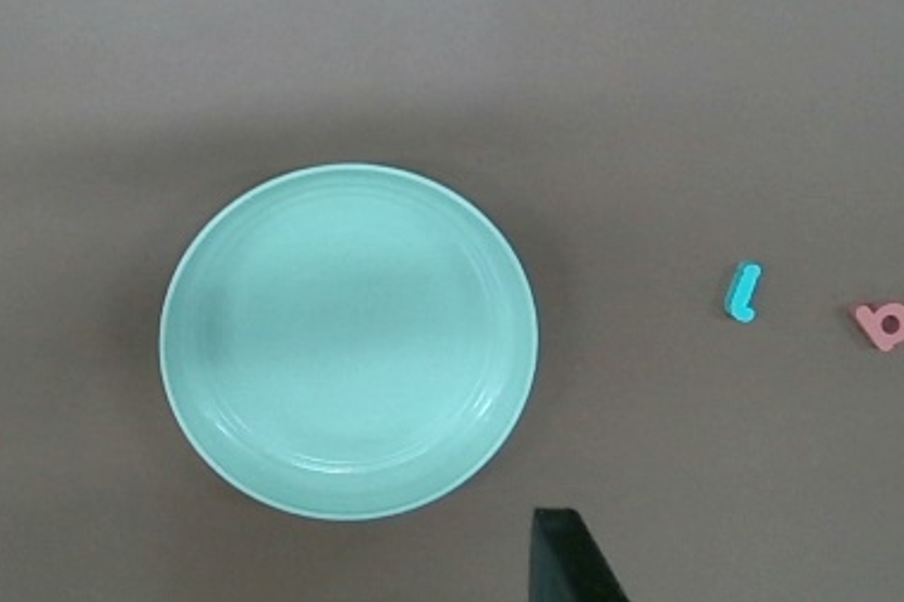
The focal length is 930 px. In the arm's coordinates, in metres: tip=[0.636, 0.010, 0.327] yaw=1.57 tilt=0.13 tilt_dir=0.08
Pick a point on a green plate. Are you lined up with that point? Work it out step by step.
Green plate: at (350, 335)
Going straight down, the gripper lands at: (290, 171)
Error right in the image: about 0.030 m
Error up in the image: about -0.096 m
Image right, in the arm's axes = (cos(yaw), sin(yaw)) = (cos(1.57), sin(1.57)) = (0.001, 1.000)
Image up, in the arm's axes = (-sin(yaw), cos(yaw)) = (-1.000, 0.001)
Move = error right * image right + error up * image up = 0.030 * (0.001, 1.000) + (-0.096) * (-1.000, 0.001) = (0.096, 0.030) m
New position = tip + move = (0.636, 0.010) + (0.096, 0.030) = (0.732, 0.040) m
Distance to move = sqrt(0.096^2 + 0.030^2) = 0.101 m
Lined up (within 0.02 m)? 0.101 >= 0.02, so no
